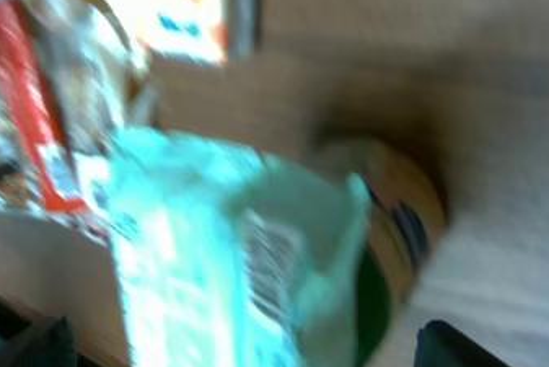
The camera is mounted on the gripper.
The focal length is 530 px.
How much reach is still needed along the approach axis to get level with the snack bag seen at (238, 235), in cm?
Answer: about 3.2 centimetres
